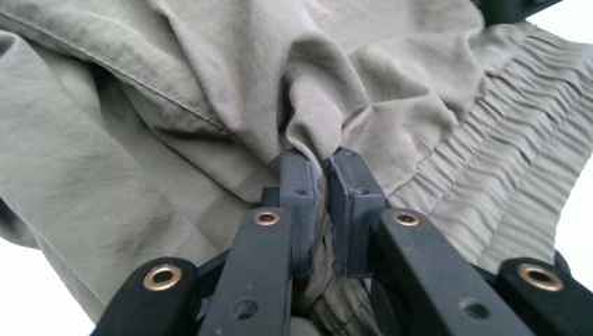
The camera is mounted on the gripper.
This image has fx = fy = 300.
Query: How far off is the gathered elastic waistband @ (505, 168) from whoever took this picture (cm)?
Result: 14.1 cm from the camera.
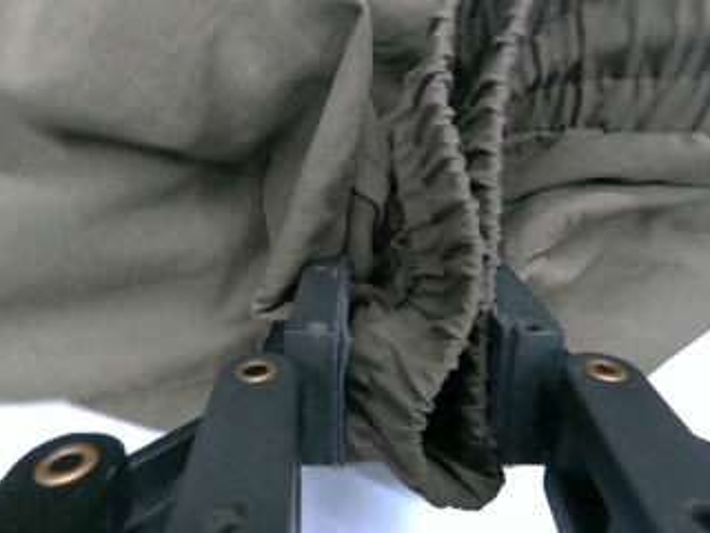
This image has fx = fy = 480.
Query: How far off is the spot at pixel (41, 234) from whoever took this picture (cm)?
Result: 10.4 cm from the camera.
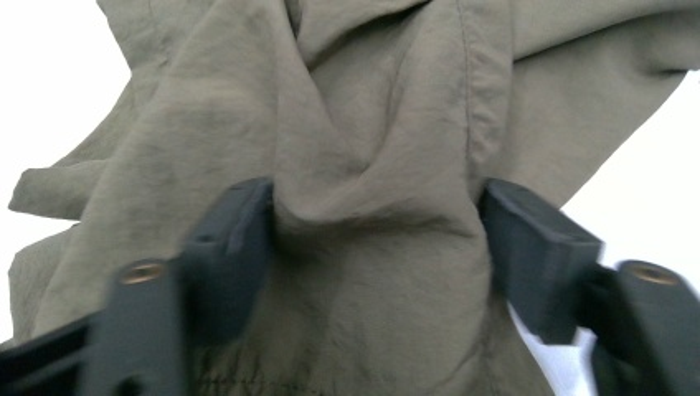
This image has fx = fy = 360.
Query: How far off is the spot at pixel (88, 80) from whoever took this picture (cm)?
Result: 17.0 cm from the camera.
